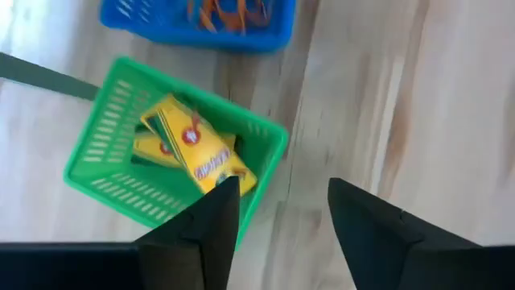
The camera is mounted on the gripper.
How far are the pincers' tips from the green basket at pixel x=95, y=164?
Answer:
I'd put it at 196 mm.
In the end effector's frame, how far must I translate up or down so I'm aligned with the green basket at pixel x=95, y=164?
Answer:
It's 37 mm down.
